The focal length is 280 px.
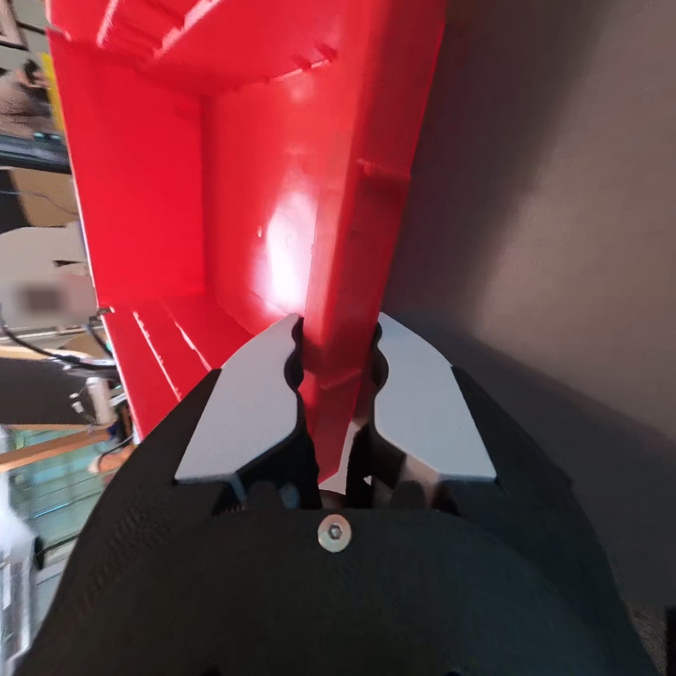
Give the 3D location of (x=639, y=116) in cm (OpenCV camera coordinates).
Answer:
(7.7, -5.6, 7.2)

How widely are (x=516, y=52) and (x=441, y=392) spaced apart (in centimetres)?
10.8

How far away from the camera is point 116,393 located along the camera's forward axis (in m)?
0.85

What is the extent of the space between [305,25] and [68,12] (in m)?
0.17

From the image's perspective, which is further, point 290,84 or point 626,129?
point 290,84

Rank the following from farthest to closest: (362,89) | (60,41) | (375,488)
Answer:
(60,41) > (375,488) > (362,89)

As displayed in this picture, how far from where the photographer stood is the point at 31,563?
3832mm

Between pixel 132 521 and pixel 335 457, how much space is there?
10.9cm

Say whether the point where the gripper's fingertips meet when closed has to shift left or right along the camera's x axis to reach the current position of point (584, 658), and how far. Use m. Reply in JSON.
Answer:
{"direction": "right", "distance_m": 0.033}

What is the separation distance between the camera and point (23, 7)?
6.562 feet

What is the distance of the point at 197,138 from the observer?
26.2cm

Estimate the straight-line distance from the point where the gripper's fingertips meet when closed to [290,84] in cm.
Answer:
13.5

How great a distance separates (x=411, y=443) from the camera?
0.226 feet

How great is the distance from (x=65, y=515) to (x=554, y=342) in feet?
23.08

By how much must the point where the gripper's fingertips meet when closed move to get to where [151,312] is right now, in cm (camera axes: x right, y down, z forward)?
(-17.6, -1.4, 12.4)

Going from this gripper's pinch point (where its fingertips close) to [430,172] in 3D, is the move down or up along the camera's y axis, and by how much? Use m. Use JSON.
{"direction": "up", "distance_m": 0.058}

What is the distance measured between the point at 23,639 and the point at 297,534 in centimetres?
702.8

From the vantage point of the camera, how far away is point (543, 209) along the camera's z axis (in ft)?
0.29

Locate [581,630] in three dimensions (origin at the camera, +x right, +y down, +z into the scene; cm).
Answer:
(3.4, 4.0, 3.9)

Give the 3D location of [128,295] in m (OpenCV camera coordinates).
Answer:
(-0.208, -0.042, 0.281)

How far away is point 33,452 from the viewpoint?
3776 mm

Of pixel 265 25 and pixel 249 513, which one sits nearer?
pixel 249 513

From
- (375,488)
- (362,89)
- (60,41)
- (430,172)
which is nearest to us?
(362,89)

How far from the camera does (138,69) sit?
21.7 cm

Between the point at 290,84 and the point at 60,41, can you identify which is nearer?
the point at 290,84

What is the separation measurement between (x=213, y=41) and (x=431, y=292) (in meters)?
0.17

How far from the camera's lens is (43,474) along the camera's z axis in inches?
193.31
